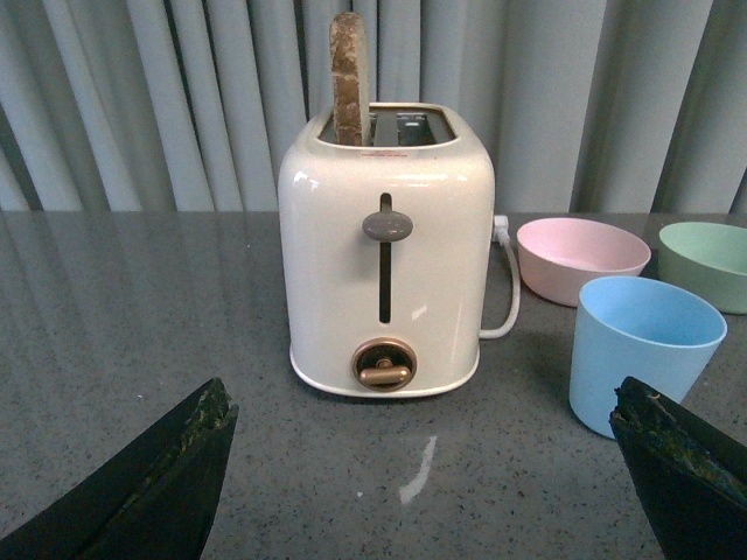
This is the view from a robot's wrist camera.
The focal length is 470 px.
1. If the picture were rotated 90 degrees to the right, would the toaster sit below or above the matte light-blue tapered cup?
above
2. Seen from the wrist camera, should the robot steer its gripper right or left to approach the matte light-blue tapered cup?
right
3. Suppose the gripper picks items starting from the bottom of the frame and working up. Which of the toaster or the matte light-blue tapered cup does it pick second?
the toaster
